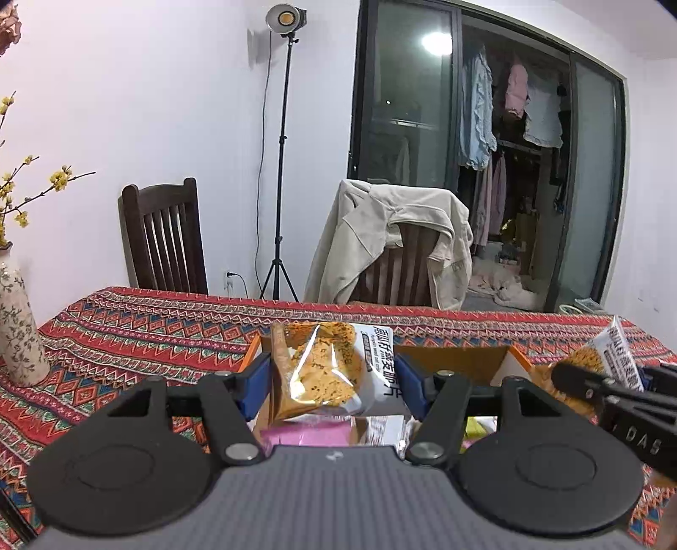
* **open orange-rimmed cardboard box pixel:** (456,358)
* **lamp stand position in the image:** (279,168)
* **the crisp packet located at (325,368) camera distance:** 0.4 feet
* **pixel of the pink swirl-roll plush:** not in the image
